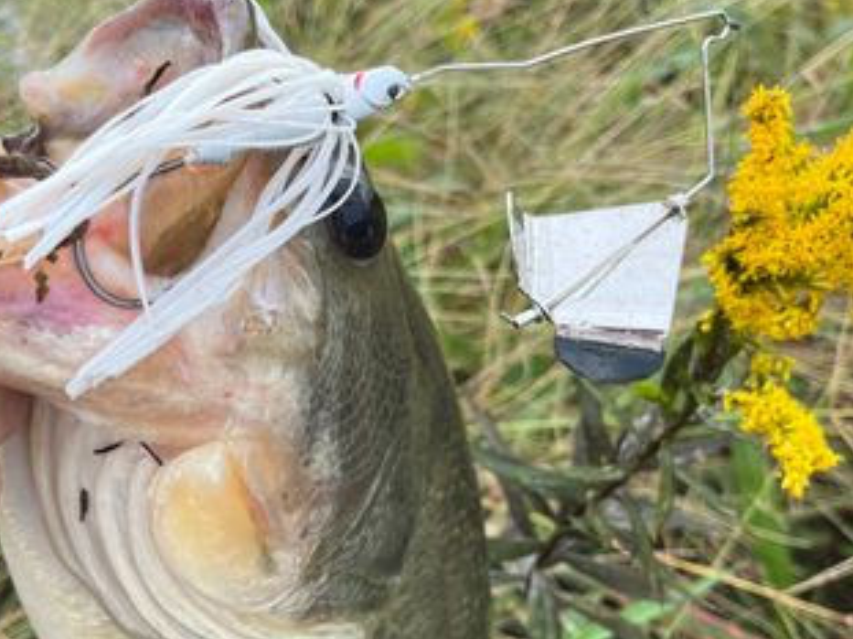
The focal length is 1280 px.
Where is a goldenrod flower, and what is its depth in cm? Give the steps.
Position in the image: (785, 270)
Edges: (785, 486), (788, 97)
Span in the image = √((788 - 785)² + (486 - 97)²) = 389 px
Physical span ≈ 7.6 cm
Distance from the camera = focal length × physical span / span in the image = 1280 × 7.6 / 389 = 25.0 cm
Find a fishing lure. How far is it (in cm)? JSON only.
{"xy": [289, 196], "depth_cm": 21.9}
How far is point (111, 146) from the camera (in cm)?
20.6
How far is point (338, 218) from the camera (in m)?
0.234
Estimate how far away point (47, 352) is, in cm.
21.7
